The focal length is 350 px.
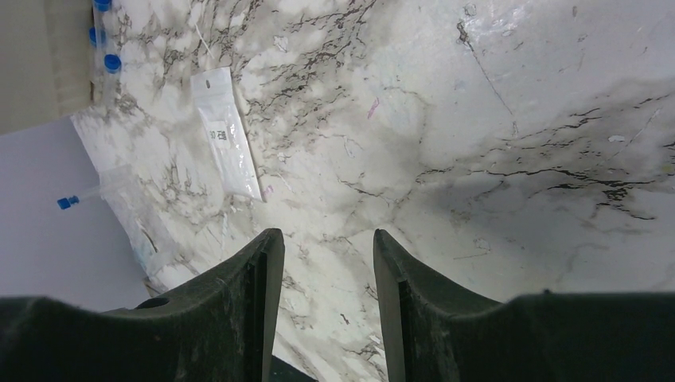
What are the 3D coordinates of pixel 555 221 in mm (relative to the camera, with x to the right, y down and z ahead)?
(78, 10, 123)

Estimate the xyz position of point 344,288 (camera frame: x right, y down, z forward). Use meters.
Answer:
(0.003, 0.064, 0.230)

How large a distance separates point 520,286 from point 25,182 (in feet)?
2.53

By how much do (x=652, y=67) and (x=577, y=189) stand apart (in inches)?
1.58

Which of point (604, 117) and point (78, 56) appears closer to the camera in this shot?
point (604, 117)

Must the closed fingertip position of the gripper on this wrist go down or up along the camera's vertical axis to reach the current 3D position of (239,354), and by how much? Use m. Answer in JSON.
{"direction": "down", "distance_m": 0.022}

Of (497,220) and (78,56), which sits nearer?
(497,220)

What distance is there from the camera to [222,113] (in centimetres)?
24.8

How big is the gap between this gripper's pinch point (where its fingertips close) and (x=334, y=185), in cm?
5.3

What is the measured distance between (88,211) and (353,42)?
2.327 ft

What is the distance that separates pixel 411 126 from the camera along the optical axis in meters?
0.15

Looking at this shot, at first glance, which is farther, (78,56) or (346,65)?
(78,56)

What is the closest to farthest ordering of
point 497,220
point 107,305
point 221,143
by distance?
1. point 497,220
2. point 221,143
3. point 107,305

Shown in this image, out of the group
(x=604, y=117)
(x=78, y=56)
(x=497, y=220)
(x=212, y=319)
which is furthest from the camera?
(x=78, y=56)

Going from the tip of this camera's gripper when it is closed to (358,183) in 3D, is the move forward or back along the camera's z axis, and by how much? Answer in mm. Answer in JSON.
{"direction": "forward", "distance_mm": 34}

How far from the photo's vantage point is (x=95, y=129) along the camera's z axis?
516mm

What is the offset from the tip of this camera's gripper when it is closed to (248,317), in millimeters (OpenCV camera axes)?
(-20, 15, -55)

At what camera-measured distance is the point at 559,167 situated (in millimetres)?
116

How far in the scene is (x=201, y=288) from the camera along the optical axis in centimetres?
8.4

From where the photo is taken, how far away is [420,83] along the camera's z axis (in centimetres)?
13.8

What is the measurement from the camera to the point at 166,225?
453mm

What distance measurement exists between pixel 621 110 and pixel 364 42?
0.10 metres

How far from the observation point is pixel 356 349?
252 mm

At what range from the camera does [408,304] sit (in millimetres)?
75

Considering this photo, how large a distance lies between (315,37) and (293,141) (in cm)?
6.2

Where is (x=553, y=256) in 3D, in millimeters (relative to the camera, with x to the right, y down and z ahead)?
(80, 24, 128)
